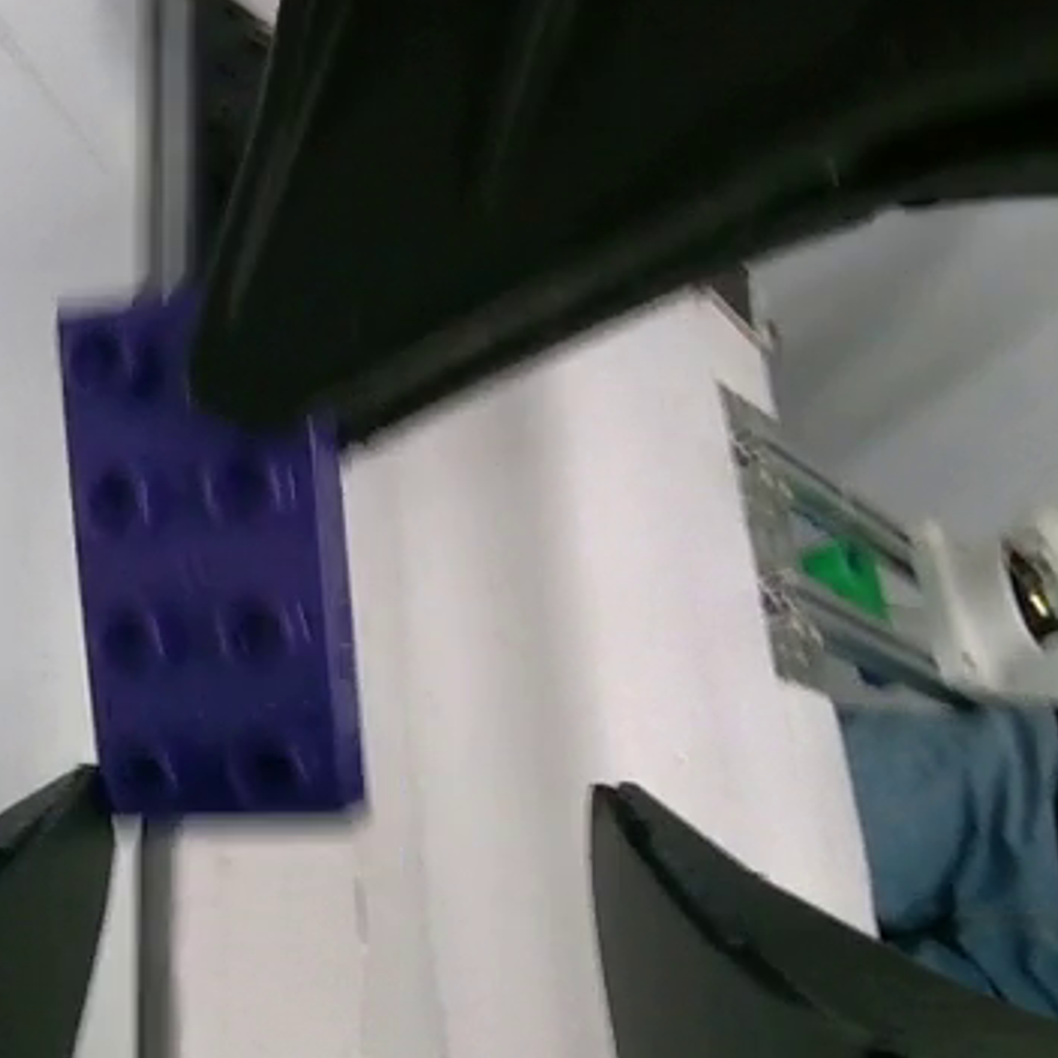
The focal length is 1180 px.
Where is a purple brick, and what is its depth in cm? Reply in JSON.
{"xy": [208, 521], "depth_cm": 13.2}
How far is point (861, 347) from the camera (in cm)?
131.6
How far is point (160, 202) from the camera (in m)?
0.497
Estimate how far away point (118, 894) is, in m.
0.389
